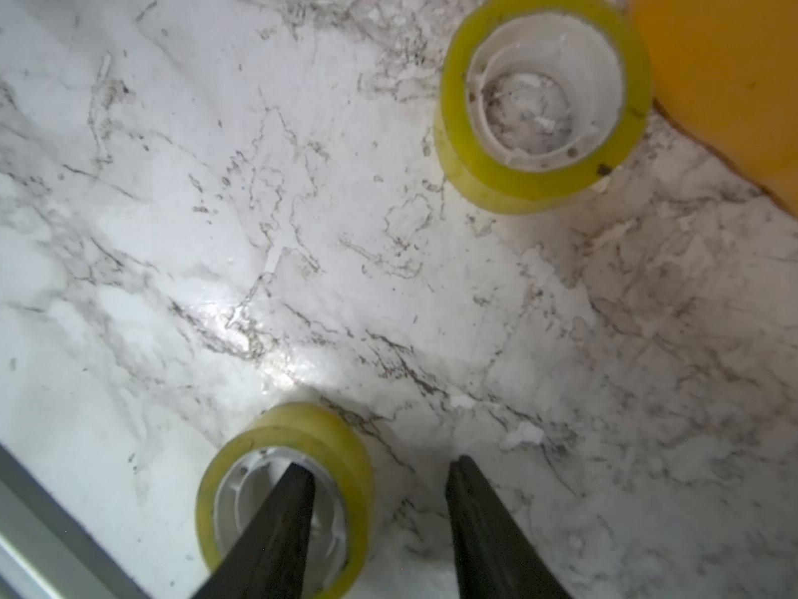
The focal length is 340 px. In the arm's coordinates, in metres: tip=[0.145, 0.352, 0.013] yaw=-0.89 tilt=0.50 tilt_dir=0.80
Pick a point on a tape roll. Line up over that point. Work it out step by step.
Tape roll: pixel (573, 42)
Going straight down, the gripper lands at: (384, 485)
Offset right in the picture ~ 0.048 m
Offset up in the picture ~ 0.110 m
Picture right, in the arm's axes = (cos(yaw), sin(yaw)) = (cos(-0.89), sin(-0.89)) = (0.629, -0.777)
Picture up, in the arm's axes = (-sin(yaw), cos(yaw)) = (0.777, 0.629)
Move = offset right * picture right + offset up * picture up = 0.048 * (0.629, -0.777) + 0.110 * (0.777, 0.629) = (0.116, 0.032) m
Goal = tip + move = (0.145, 0.352) + (0.116, 0.032) = (0.261, 0.384) m
Length of the move = sqrt(0.116**2 + 0.032**2) = 0.120 m
Lined up before the move (within 0.02 m)? 0.120 >= 0.02, so no
